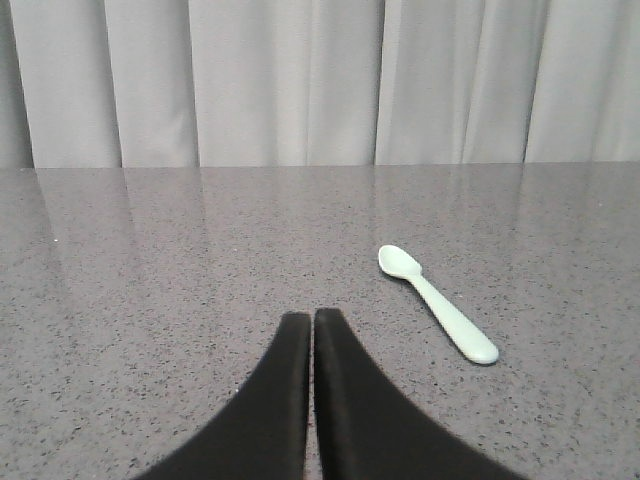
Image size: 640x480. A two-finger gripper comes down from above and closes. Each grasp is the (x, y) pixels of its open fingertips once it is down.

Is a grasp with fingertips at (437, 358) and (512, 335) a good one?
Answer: No

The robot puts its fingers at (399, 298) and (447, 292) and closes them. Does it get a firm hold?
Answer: Yes

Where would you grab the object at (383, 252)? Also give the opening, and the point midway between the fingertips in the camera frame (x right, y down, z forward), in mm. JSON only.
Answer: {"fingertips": [[406, 303], [448, 296]], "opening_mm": 35, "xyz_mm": [91, 61, 378]}

